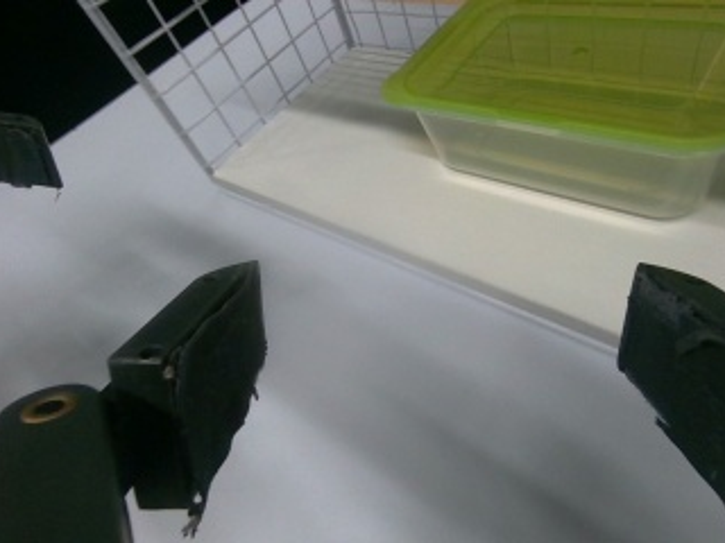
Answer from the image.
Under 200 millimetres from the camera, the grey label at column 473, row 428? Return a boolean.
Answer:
I don't see any grey label in this image.
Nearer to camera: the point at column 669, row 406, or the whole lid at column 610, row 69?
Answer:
the point at column 669, row 406
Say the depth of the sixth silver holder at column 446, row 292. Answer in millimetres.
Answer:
I don't see the sixth silver holder anywhere in the frame.
